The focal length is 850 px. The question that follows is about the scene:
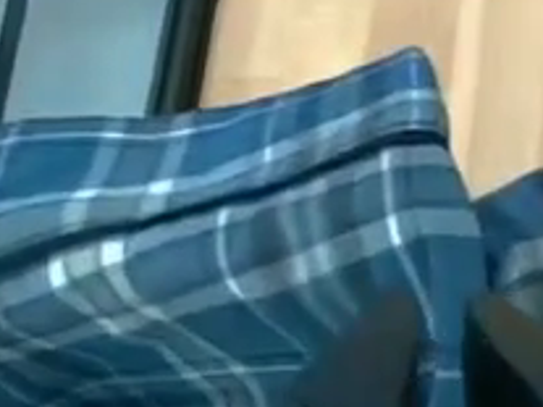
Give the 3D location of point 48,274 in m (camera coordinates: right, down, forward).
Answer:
(-0.056, 0.018, 0.223)

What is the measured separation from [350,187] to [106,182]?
65 mm

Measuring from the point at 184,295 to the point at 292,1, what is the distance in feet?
0.90

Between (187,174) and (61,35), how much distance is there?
188.1 centimetres

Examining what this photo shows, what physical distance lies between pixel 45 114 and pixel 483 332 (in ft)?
6.41

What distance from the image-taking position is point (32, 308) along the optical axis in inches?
9.05

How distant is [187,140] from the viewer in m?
0.22

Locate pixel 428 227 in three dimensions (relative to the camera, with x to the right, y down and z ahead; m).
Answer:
(0.036, 0.005, 0.189)

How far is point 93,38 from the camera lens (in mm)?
1944

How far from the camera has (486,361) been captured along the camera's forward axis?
8.6 cm

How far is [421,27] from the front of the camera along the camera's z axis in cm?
40.8

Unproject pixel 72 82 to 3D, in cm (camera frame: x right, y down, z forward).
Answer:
(-44.3, -27.2, 194.4)

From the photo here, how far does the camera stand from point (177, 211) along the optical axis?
21.1 centimetres

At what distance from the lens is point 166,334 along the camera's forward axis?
22.5 cm

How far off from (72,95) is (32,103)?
0.12 metres

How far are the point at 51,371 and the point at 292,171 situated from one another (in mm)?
99

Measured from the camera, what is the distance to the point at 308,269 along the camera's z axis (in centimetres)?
20.1

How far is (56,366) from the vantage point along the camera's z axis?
0.809 feet
